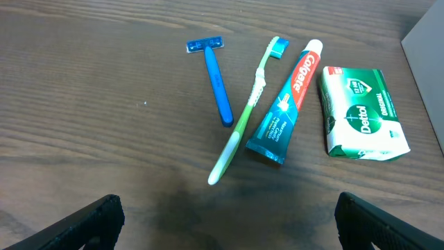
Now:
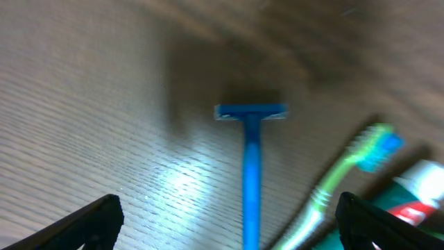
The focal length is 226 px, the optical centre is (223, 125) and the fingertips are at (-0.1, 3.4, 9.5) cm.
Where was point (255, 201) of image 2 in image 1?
[218, 74]
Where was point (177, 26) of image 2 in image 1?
[160, 26]
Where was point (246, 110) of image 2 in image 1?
[201, 39]
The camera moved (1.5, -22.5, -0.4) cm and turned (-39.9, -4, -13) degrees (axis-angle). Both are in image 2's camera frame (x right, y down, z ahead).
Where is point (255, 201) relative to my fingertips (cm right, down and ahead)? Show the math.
Same point in image 1: (218, 74)
Lens distortion: small
Corrected for the turn = (218, 74) rotated by (39.9, 4, 13) degrees = (281, -167)
Parallax in y = -167 - 201 = -368 px
Pixels from centre = -167 - 125 = -292 px
Depth = (focal length × move down - pixels from centre × move ahead) / parallax = (226 × (-22.5) - (-292) × (-0.4)) / (-368) = (-5085 - 116.8) / (-368) = -5201.8 / (-368) = 14.1 cm
Right of the camera = (x - centre x) × depth / focal length = (255 - 223) × 14.1 / 226 = 2.0 cm
Down from the camera = (y - centre y) × depth / focal length = (201 - 125) × 14.1 / 226 = 4.7 cm
From the fingertips = (right, down, depth) - fingertips = (2.0, 4.7, 14.1) - (-0.1, 3.4, 9.5) = (2.1, 1.3, 4.6) cm
If I closed now, would that point be between the fingertips? no
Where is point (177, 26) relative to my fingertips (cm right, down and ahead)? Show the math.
Same point in image 1: (160, 26)
Lens distortion: small
Corrected for the turn = (160, 26) rotated by (39.9, 4, 13) degrees = (199, -353)
Parallax in y = -353 - 26 = -379 px
Pixels from centre = -353 - 125 = -478 px
Depth = (focal length × move down - pixels from centre × move ahead) / parallax = (226 × (-22.5) - (-478) × (-0.4)) / (-379) = (-5085 - 191.2) / (-379) = -5276.2 / (-379) = 13.9 cm
Right of the camera = (x - centre x) × depth / focal length = (177 - 223) × 13.9 / 226 = -2.8 cm
Down from the camera = (y - centre y) × depth / focal length = (26 - 125) × 13.9 / 226 = -6.1 cm
From the fingertips = (right, down, depth) - fingertips = (-2.8, -6.1, 13.9) - (-0.1, 3.4, 9.5) = (-2.7, -9.5, 4.4) cm
If I closed now, would that point be between the fingertips? no
